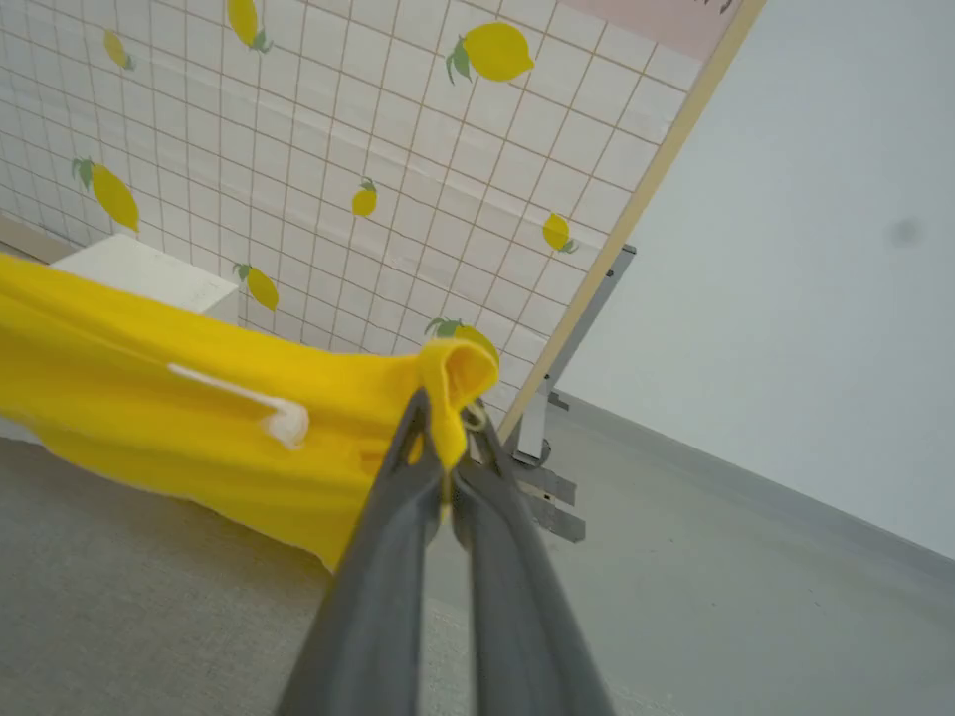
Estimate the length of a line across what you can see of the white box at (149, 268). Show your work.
Actual size: about 22.7 cm
Endpoints: (83, 248), (233, 294)
Apparent size = sqrt((233 - 83)^2 + (294 - 248)^2) = 157 px
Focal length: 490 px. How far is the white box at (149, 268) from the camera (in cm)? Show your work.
Distance = focal length * actual size / apparent size = 490 * 22.7 / 157 = 70.8 cm
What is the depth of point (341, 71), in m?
0.526
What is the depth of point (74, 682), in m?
0.192
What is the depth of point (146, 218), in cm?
72.1
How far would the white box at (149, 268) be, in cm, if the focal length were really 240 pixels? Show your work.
Distance = focal length * actual size / apparent size = 240 * 22.7 / 157 = 34.7 cm
